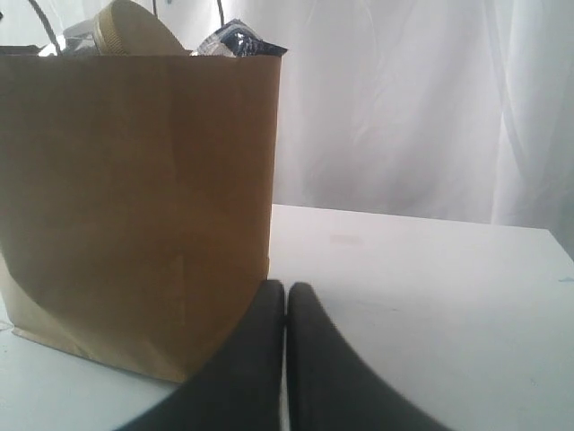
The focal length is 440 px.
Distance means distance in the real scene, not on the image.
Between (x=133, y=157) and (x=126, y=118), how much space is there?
0.092ft

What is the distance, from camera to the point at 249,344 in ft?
0.27

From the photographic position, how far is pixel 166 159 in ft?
1.01

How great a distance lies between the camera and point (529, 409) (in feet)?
1.16

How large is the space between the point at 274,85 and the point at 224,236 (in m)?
0.12

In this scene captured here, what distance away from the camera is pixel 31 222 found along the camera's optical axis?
1.168 ft

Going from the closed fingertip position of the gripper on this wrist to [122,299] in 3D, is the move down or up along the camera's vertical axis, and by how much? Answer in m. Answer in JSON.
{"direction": "down", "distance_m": 0.054}

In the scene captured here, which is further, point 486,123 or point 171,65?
point 486,123

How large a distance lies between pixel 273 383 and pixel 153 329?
0.33 m

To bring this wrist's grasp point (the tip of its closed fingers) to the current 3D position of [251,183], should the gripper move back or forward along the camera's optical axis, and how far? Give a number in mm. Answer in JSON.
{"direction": "forward", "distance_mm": 207}

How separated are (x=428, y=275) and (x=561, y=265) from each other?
17.7 centimetres

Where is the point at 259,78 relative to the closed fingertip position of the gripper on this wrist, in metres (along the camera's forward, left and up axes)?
(0.177, 0.017, 0.110)

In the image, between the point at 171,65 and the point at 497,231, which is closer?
the point at 171,65

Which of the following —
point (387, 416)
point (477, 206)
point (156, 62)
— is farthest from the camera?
point (477, 206)

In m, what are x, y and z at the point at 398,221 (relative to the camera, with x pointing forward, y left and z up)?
(0.703, -0.179, -0.041)

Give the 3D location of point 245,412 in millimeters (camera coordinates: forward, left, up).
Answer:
(62, 6, -30)

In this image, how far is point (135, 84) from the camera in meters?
0.29

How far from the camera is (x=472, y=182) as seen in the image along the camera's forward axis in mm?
783

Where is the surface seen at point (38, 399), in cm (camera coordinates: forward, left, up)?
(37.1, 20.6, -17.0)

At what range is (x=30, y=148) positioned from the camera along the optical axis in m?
0.33

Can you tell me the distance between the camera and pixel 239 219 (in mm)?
337

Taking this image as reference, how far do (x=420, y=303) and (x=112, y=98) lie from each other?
1.242ft

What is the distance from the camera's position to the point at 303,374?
75mm

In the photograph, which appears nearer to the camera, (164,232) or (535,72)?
(164,232)

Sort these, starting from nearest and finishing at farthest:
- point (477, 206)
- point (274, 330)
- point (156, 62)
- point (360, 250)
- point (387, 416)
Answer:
point (387, 416) → point (274, 330) → point (156, 62) → point (360, 250) → point (477, 206)

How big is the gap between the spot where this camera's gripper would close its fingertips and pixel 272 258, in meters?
0.48

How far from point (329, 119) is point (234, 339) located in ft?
2.41
